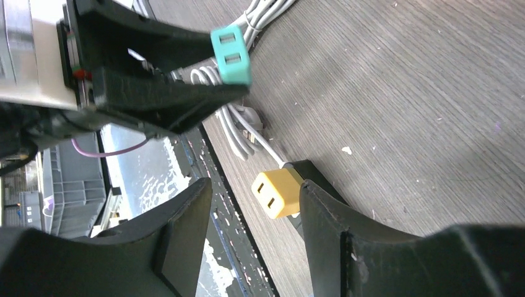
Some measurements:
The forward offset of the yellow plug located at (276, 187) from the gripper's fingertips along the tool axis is 0.045 meters.
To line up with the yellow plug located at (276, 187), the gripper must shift right.
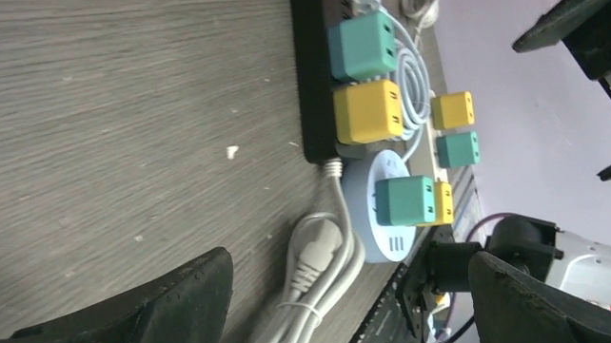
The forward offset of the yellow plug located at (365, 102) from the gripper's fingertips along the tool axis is 0.168 meters.
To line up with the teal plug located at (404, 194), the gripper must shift right.
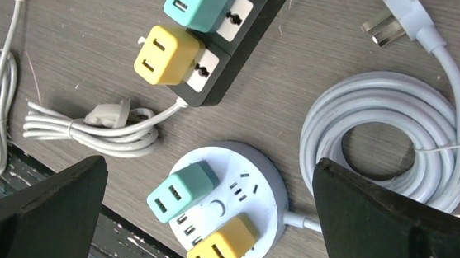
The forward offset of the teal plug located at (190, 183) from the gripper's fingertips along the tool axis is 0.054 meters.
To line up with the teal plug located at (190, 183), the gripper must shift left.
